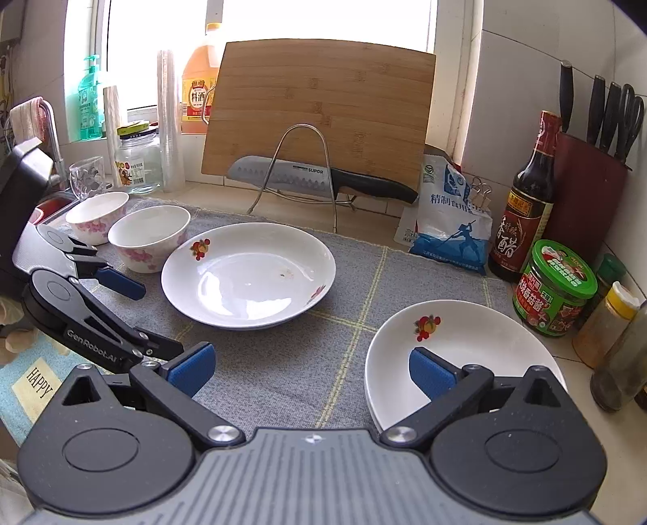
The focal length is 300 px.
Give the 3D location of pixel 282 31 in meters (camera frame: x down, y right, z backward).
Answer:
(-0.519, -0.065, -0.474)

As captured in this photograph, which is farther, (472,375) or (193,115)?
(193,115)

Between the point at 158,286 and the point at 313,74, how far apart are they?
1.243 ft

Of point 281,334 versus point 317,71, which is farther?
point 317,71

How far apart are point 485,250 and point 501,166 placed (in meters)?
0.159

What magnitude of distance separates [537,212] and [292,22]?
591mm

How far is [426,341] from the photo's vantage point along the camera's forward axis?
0.840ft

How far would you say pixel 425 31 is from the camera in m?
0.435

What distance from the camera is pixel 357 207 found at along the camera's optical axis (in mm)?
520

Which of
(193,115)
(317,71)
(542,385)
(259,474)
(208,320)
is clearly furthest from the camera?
(193,115)

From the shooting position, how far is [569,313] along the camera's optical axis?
0.827ft

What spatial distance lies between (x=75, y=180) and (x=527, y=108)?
0.820m

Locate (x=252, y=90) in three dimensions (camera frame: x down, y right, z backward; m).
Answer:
(-0.306, -0.098, -0.417)

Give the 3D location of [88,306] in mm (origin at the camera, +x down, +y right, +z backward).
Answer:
(19, -147, -156)

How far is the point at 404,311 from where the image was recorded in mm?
250

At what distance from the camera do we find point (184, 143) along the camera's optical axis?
1.814 feet

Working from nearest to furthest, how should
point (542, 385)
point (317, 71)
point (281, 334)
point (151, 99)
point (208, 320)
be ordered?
point (542, 385) < point (208, 320) < point (281, 334) < point (317, 71) < point (151, 99)

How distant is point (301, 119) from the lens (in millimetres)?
416

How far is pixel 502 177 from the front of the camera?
1.314ft

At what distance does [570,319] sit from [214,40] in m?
0.754

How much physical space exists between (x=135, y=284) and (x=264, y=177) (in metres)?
0.272

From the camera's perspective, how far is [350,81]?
0.382 meters

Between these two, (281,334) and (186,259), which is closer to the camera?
(281,334)
